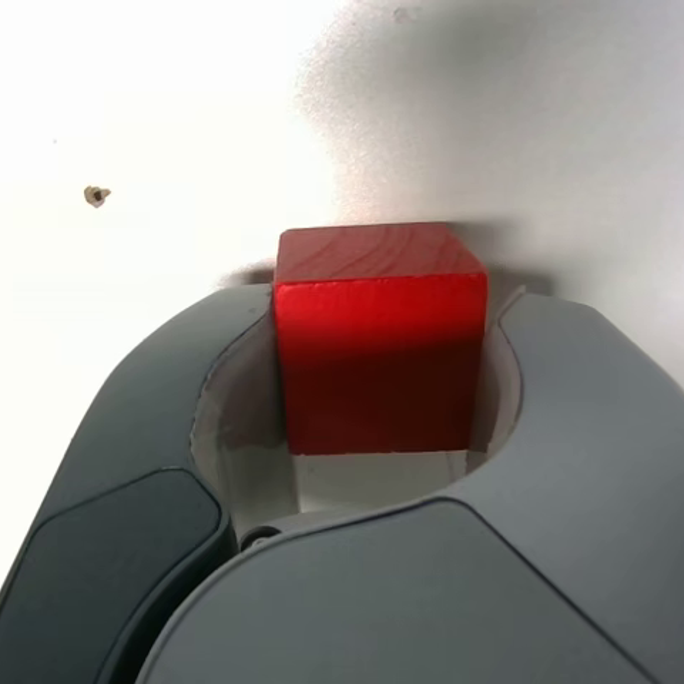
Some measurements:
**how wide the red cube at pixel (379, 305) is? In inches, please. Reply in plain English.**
Somewhere near 1.5 inches.

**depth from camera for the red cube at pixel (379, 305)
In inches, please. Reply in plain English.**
It's about 4.0 inches away.

